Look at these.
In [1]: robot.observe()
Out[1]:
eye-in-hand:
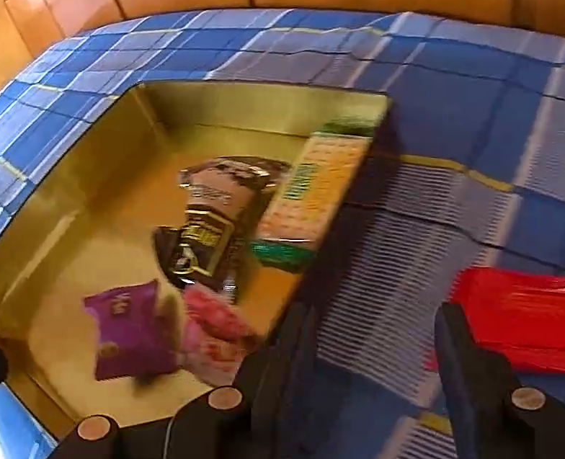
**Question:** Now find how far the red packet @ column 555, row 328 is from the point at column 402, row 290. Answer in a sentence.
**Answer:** The distance is about 0.087m.

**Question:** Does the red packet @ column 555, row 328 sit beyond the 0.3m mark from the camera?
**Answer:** No

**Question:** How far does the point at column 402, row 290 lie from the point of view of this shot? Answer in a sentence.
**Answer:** The depth is 0.241m.

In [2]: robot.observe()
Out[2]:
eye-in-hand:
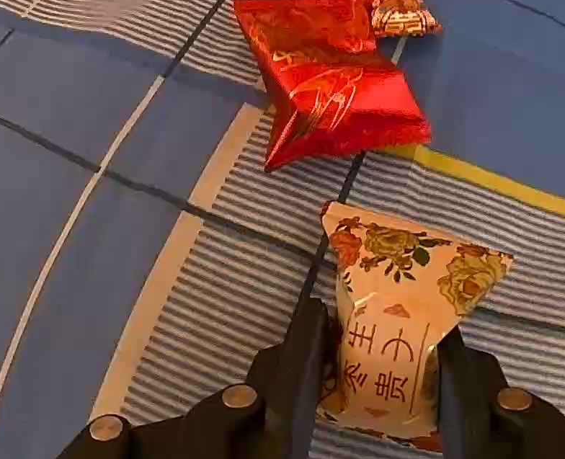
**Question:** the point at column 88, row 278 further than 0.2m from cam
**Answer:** No

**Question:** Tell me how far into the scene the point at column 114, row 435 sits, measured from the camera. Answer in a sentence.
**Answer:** Its depth is about 0.072m.

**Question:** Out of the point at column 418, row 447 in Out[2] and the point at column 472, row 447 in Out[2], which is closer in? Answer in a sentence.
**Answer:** The point at column 472, row 447 in Out[2] sits closer.

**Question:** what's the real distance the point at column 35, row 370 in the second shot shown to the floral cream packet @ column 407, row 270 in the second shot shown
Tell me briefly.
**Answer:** Approximately 0.114m.

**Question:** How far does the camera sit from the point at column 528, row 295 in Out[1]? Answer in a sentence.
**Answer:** The camera is 0.204m from the point at column 528, row 295 in Out[1].

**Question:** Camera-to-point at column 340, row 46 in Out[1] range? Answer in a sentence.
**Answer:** I'd say 0.418m.

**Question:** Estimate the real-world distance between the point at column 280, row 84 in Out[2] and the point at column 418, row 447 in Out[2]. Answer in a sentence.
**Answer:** That's roughly 0.112m.

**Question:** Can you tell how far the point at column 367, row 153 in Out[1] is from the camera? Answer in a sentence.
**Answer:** It's about 0.266m away.

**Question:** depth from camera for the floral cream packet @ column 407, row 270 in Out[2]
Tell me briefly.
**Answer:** Maybe 0.102m.

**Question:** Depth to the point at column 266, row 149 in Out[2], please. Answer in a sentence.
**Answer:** It's 0.145m away.

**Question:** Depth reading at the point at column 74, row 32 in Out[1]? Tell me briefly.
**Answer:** Estimated at 0.999m.

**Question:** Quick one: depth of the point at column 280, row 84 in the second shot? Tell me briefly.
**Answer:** Around 0.133m.

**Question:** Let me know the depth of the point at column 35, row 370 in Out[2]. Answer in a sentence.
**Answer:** I'd say 0.117m.

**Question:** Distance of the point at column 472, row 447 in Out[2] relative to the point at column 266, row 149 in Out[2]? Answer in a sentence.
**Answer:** It's about 0.109m.

